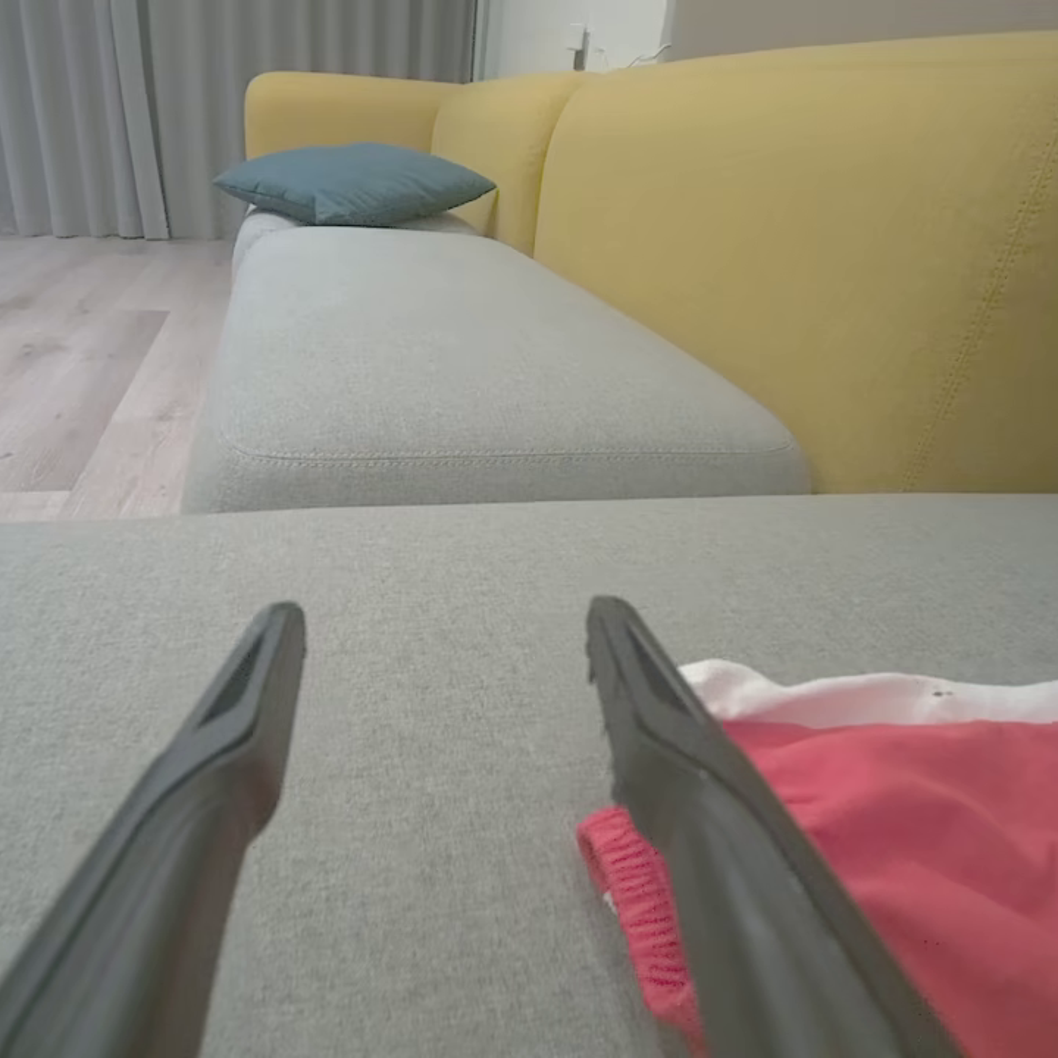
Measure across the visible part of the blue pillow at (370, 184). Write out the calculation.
Physical span ≈ 64.6 cm
Endpoints: (215, 184), (492, 184)
Span in the image = 492 − 215 = 277 px
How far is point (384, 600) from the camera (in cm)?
31.8
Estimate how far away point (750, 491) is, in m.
0.633
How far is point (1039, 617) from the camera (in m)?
0.327
